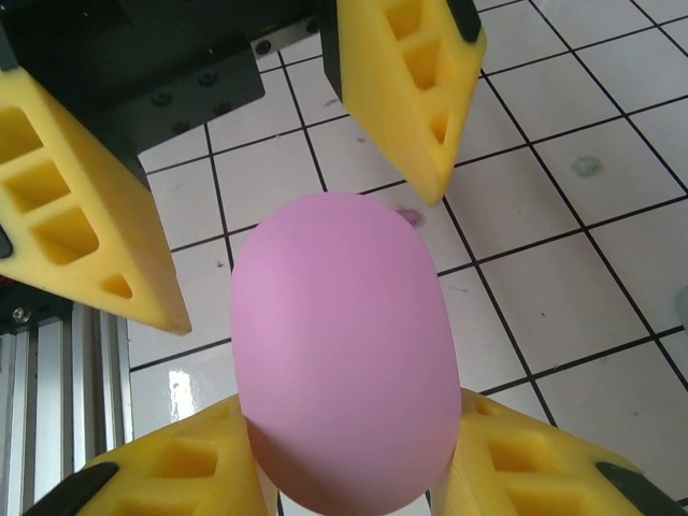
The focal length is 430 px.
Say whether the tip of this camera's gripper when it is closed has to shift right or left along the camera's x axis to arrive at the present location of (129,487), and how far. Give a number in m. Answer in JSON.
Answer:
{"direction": "left", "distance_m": 0.032}

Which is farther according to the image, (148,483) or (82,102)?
(82,102)

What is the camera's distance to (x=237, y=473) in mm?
61

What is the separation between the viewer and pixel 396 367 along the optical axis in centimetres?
7.3

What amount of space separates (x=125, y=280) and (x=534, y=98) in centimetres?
45.0

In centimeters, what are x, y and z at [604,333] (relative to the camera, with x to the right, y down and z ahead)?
(19.9, 5.4, 32.2)

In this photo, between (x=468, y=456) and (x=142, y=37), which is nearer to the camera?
(x=468, y=456)

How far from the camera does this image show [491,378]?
1.033 ft

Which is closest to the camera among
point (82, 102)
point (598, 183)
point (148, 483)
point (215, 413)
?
point (148, 483)

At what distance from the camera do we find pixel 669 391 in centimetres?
30.0

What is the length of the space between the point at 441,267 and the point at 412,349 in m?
0.293

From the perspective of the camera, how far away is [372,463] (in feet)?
0.233

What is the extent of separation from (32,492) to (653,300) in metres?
0.492

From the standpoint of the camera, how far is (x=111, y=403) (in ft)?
1.092

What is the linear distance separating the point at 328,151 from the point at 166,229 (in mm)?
174

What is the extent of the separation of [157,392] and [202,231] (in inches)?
5.77

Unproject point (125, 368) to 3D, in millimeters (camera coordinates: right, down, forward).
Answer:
(-179, 86, 345)

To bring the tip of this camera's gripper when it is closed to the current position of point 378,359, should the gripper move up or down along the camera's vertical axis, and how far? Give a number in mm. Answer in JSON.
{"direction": "up", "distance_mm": 18}

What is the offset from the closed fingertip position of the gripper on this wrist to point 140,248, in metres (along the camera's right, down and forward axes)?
(-0.048, -0.038, 0.003)

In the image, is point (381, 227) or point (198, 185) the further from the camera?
point (198, 185)

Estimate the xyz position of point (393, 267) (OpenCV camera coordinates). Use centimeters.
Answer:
(0.9, 0.1, 7.8)

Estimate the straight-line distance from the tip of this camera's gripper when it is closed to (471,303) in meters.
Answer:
0.268

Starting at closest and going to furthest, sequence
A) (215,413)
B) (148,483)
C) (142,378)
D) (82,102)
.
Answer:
(148,483)
(215,413)
(82,102)
(142,378)

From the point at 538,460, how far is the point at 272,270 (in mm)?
54

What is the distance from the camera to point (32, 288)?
37.2 centimetres

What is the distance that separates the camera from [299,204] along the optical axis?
0.273 ft

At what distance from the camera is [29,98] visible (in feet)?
0.280
